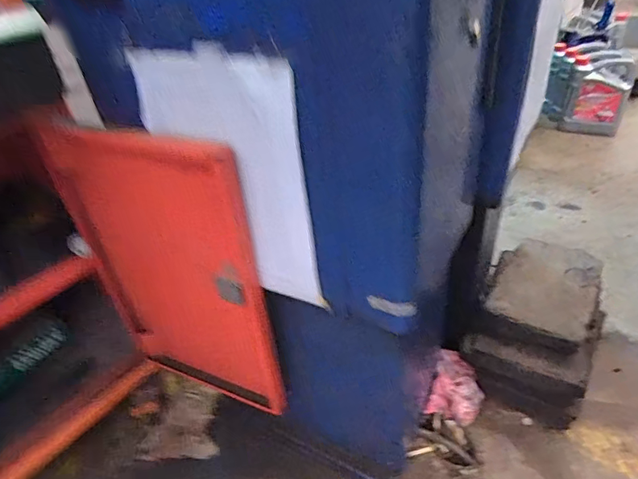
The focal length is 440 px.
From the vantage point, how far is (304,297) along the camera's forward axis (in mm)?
577

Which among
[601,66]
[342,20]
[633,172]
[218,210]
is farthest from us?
[601,66]

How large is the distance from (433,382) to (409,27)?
66.4 cm

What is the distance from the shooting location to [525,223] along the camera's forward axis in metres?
1.368

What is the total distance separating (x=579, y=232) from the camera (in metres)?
1.315

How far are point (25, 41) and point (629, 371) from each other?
118.6 centimetres

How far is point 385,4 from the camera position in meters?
0.412

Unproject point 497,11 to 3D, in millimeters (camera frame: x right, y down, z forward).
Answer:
(201, -258, 495)

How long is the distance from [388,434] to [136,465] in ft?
1.625

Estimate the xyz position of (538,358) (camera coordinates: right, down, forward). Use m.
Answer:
(0.399, 0.215, 0.795)

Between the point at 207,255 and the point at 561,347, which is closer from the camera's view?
the point at 207,255

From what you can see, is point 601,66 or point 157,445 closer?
point 157,445

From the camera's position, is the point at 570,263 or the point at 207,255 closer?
the point at 207,255

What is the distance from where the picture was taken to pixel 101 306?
921 mm

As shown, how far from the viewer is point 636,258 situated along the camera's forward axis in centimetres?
120.5

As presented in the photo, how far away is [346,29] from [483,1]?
0.539 feet

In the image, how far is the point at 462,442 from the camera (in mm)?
861

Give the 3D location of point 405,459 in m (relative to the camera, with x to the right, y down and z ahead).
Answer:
(0.162, 0.413, 0.822)

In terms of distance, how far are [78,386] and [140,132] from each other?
60.4cm

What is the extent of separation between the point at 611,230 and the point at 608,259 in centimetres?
13.9

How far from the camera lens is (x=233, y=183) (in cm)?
51.0

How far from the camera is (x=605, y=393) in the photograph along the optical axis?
0.906 metres

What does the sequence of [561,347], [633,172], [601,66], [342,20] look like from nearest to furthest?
[342,20] < [561,347] < [633,172] < [601,66]
